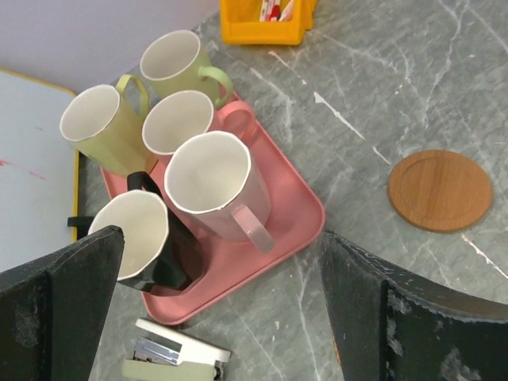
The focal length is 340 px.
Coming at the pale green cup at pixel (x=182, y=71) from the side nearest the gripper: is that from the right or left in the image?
right

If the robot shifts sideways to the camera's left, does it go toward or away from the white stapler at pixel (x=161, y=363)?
toward

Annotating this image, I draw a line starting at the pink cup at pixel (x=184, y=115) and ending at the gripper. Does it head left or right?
right

